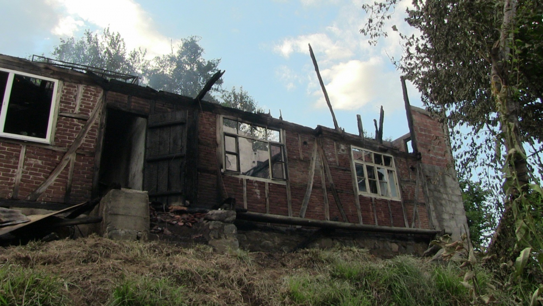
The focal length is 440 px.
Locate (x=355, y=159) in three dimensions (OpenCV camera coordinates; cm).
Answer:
(226, 17, 1187)

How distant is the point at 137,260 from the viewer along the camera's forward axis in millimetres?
5941

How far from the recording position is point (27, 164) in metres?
7.64

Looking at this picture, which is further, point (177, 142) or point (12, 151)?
point (177, 142)

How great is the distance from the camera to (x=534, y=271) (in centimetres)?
534

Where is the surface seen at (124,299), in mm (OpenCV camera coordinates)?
(-1568, 1565, 4727)

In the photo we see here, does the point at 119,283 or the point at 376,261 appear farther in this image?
the point at 376,261

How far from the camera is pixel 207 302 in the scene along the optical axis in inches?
208

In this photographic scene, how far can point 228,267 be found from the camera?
21.0ft

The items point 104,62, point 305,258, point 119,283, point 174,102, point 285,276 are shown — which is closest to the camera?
point 119,283

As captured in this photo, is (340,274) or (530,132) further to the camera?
(530,132)

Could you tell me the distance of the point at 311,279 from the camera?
21.5ft

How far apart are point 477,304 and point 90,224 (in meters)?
5.83

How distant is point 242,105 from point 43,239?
19237 millimetres

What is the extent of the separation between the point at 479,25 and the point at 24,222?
794 cm

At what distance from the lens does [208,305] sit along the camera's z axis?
5168 millimetres

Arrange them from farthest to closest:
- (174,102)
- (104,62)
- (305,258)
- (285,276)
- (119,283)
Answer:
(104,62) → (174,102) → (305,258) → (285,276) → (119,283)

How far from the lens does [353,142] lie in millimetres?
11945

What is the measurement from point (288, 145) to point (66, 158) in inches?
196

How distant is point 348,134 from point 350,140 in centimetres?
17

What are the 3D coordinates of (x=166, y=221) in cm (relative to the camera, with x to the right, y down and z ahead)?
(-182, 118, 766)

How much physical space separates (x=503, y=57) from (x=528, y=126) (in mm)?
2190

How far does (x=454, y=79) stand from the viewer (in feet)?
27.6
